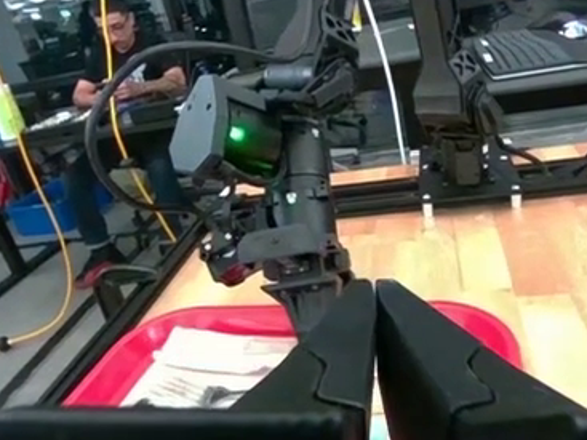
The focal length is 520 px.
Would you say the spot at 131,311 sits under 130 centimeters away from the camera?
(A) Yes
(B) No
(A)

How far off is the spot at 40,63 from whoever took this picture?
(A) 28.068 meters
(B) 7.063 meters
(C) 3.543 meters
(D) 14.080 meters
(C)

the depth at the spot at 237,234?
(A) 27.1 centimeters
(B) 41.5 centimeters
(B)

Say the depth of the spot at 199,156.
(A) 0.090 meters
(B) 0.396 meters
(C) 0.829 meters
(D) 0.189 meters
(B)

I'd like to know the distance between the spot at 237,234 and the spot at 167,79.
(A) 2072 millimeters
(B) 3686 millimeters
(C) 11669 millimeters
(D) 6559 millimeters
(A)

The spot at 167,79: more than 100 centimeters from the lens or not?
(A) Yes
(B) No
(A)

